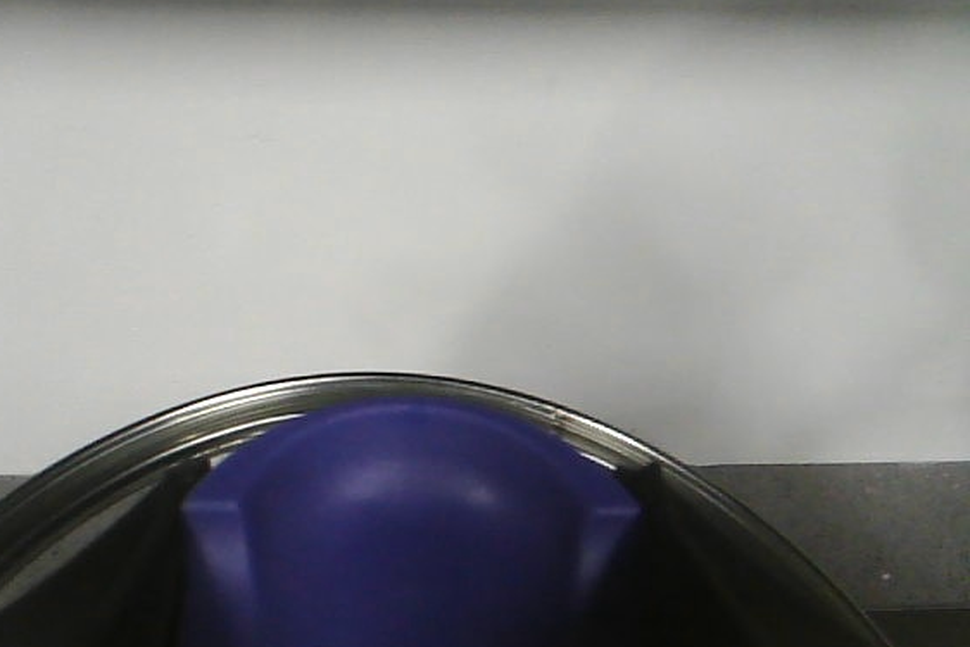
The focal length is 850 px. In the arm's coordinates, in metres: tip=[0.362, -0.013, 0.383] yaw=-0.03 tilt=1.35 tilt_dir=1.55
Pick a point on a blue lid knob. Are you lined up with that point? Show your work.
Blue lid knob: pixel (409, 556)
Where the gripper would land if lowered straight down: (415, 521)
Error right in the image ≈ -0.001 m
Error up in the image ≈ -0.007 m
Image right, in the arm's axes = (cos(yaw), sin(yaw)) = (cos(-0.03), sin(-0.03)) = (1.000, -0.030)
Image up, in the arm's axes = (-sin(yaw), cos(yaw)) = (0.030, 1.000)
Move = error right × image right + error up × image up = -0.001 × (1.000, -0.030) + (-0.007) × (0.030, 1.000) = (-0.001, -0.007) m
Goal = tip + move = (0.362, -0.013) + (-0.001, -0.007) = (0.361, -0.020) m
Distance to move = √((-0.001)² + (-0.007)²) = 0.007 m
Lined up (within 0.02 m)? 0.007 < 0.02, so yes
